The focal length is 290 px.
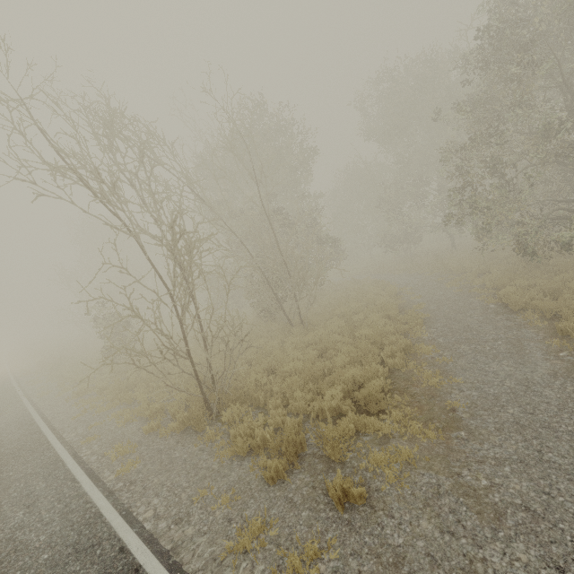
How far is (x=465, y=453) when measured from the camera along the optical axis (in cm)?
479

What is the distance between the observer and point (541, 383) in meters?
6.08

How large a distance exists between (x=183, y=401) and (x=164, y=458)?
2192 millimetres

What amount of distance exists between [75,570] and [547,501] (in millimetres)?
6528

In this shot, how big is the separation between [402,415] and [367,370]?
1.43m

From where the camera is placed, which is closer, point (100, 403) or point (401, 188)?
point (100, 403)

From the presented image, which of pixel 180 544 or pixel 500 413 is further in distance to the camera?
pixel 500 413

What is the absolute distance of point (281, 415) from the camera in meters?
6.93

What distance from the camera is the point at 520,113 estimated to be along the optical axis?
37.9 feet

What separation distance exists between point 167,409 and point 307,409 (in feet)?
16.6

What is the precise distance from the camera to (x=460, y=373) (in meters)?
7.21

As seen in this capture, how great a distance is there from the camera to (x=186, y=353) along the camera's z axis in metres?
7.64

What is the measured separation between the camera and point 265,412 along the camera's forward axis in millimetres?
7598

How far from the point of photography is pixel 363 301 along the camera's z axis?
1586cm

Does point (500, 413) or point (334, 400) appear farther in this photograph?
point (334, 400)

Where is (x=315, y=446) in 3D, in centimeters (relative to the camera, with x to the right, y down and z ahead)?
(56, 318, 573)

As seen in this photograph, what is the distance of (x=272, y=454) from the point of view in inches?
223

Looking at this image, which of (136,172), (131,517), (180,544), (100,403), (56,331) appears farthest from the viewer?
(56,331)

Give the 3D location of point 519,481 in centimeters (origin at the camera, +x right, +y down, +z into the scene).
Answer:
(325, 271, 401)

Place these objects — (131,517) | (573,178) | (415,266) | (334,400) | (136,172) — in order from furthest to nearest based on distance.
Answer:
(415,266) > (573,178) > (136,172) > (334,400) > (131,517)

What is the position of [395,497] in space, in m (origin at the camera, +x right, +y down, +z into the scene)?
(1.58, 3.08, 4.21)

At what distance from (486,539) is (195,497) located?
444cm

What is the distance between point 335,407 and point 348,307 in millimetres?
8778
